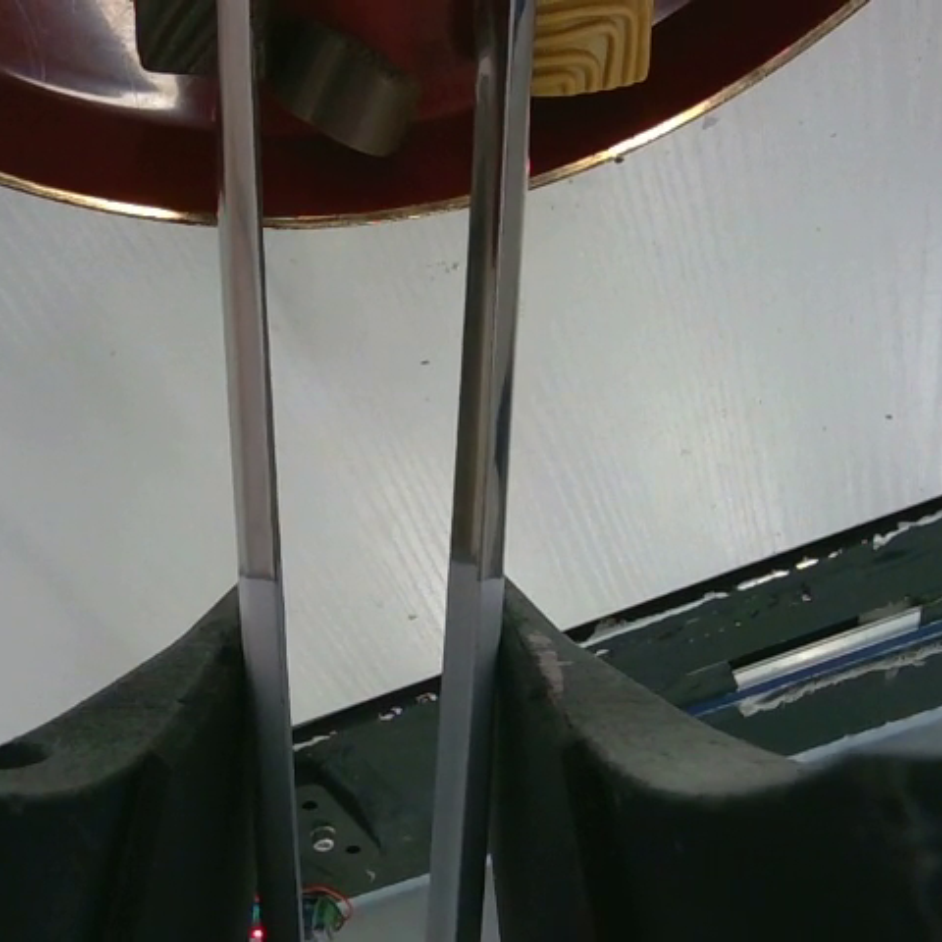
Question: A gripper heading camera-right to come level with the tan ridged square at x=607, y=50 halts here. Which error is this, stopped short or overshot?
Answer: Stopped short.

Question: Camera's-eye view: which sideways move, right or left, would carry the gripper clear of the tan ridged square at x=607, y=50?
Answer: Left.

